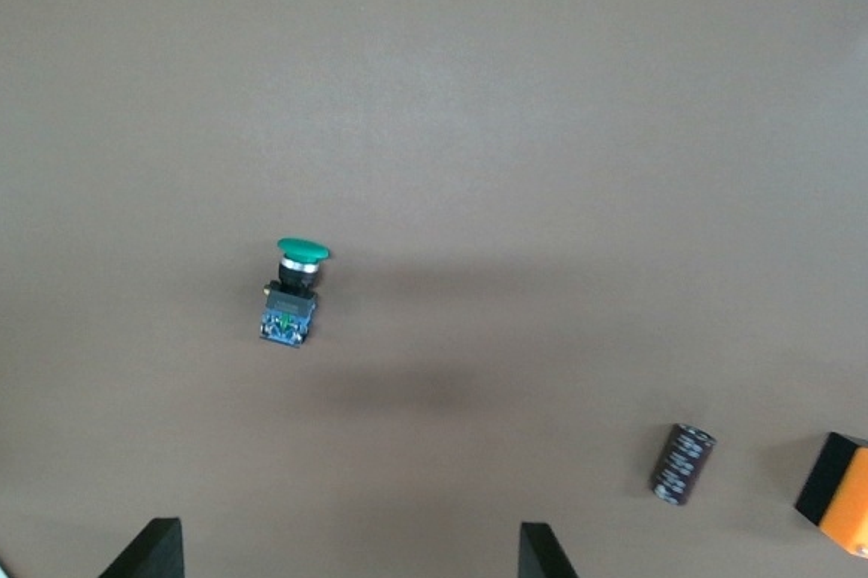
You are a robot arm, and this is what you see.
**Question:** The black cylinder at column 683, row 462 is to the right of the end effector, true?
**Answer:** yep

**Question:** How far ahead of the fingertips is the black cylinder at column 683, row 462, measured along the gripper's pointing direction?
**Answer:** Roughly 29.1 cm ahead of the tips.

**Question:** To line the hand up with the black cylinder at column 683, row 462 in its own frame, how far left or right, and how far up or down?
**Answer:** It's 24.8 cm right and 8.5 cm down in the gripper's frame.

